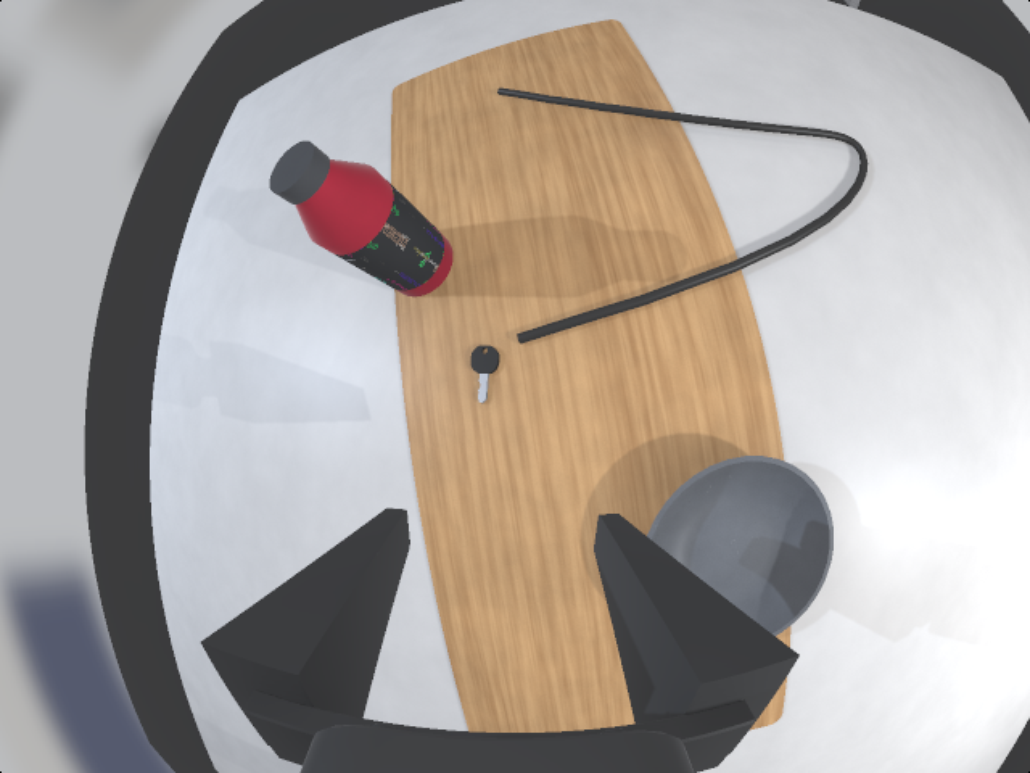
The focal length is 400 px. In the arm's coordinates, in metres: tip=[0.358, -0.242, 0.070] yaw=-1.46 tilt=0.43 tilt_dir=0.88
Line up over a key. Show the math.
Key: pixel (485, 367)
Going straight down, the gripper lands at: (557, 487)
Offset right in the picture ≈ -0.047 m
Offset up in the picture ≈ 0.073 m
Picture right, in the arm's axes = (cos(yaw), sin(yaw)) = (cos(-1.46), sin(-1.46)) = (0.111, -0.994)
Picture up, in the arm's axes = (-sin(yaw), cos(yaw)) = (0.994, 0.111)
Move = offset right * picture right + offset up * picture up = -0.047 * (0.111, -0.994) + 0.073 * (0.994, 0.111) = (0.067, 0.055) m
Target = tip + move = (0.358, -0.242) + (0.067, 0.055) = (0.425, -0.187) m
Length of the move = sqrt(0.067^2 + 0.055^2) = 0.087 m
Lined up before moving (within 0.02 m)? 0.087 >= 0.02, so no
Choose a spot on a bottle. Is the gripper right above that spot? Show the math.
Bottle: pixel (362, 219)
Going straight down, the gripper lands at: (557, 487)
Offset right in the picture ≈ -0.082 m
Offset up in the picture ≈ 0.136 m
Picture right, in the arm's axes = (cos(yaw), sin(yaw)) = (cos(-1.46), sin(-1.46)) = (0.111, -0.994)
Picture up, in the arm's axes = (-sin(yaw), cos(yaw)) = (0.994, 0.111)
Move = offset right * picture right + offset up * picture up = -0.082 * (0.111, -0.994) + 0.136 * (0.994, 0.111) = (0.126, 0.097) m
Target = tip + move = (0.358, -0.242) + (0.126, 0.097) = (0.484, -0.145) m
Length of the move = sqrt(0.126^2 + 0.097^2) = 0.159 m
Lined up (within 0.02 m)? 0.159 >= 0.02, so no
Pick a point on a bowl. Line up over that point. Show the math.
Bowl: pixel (752, 537)
Going straight down, the gripper lands at: (557, 487)
Offset right in the picture ≈ 0.121 m
Offset up in the picture ≈ -0.029 m
Picture right, in the arm's axes = (cos(yaw), sin(yaw)) = (cos(-1.46), sin(-1.46)) = (0.111, -0.994)
Picture up, in the arm's axes = (-sin(yaw), cos(yaw)) = (0.994, 0.111)
Move = offset right * picture right + offset up * picture up = 0.121 * (0.111, -0.994) + (-0.029) * (0.994, 0.111) = (-0.015, -0.123) m
Target = tip + move = (0.358, -0.242) + (-0.015, -0.123) = (0.343, -0.365) m
Length of the move = sqrt((-0.015)^2 + (-0.123)^2) = 0.124 m
Lined up before moving (within 0.02 m)? 0.124 >= 0.02, so no
